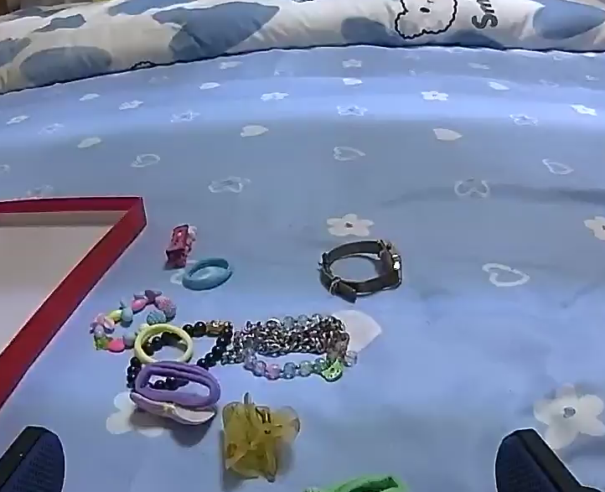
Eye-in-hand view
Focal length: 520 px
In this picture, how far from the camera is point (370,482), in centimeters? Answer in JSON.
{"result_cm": 22.4}
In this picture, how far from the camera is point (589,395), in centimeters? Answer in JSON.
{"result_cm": 25.9}
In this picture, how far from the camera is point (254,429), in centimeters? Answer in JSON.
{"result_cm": 24.4}
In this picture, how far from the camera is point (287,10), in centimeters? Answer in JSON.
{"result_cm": 103.5}
